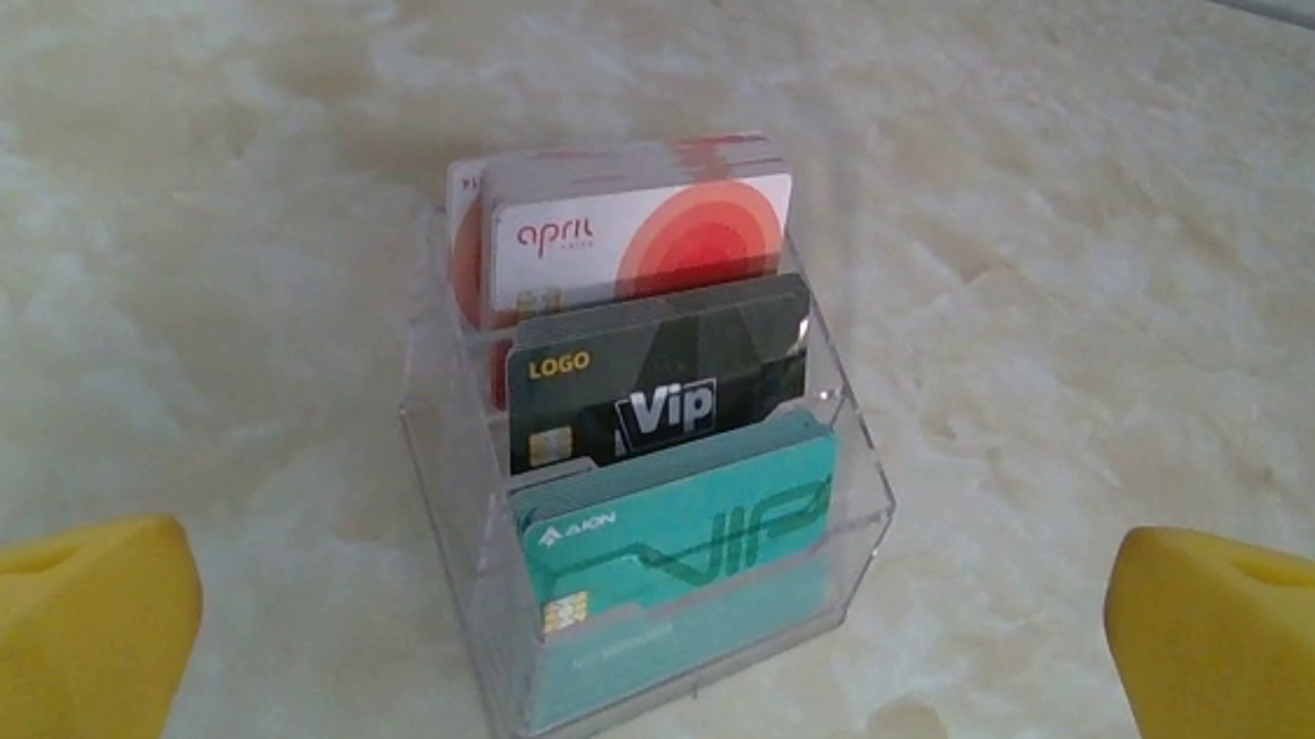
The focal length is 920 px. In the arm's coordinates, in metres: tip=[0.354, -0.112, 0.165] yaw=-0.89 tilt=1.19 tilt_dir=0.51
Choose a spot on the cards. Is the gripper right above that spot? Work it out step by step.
Cards: pixel (649, 415)
Going straight down, the gripper lands: below the image
Offset right in the image ≈ 0.042 m
Offset up in the image ≈ 0.080 m
Image right, in the arm's axes = (cos(yaw), sin(yaw)) = (cos(-0.89), sin(-0.89)) = (0.629, -0.777)
Image up, in the arm's axes = (-sin(yaw), cos(yaw)) = (0.777, 0.629)
Move = offset right × image right + offset up × image up = 0.042 × (0.629, -0.777) + 0.080 × (0.777, 0.629) = (0.089, 0.018) m
Target = tip + move = (0.354, -0.112) + (0.089, 0.018) = (0.443, -0.094) m
Distance to move = √(0.089² + 0.018²) = 0.091 m
Lined up (within 0.02 m)? 0.091 ≥ 0.02, so no
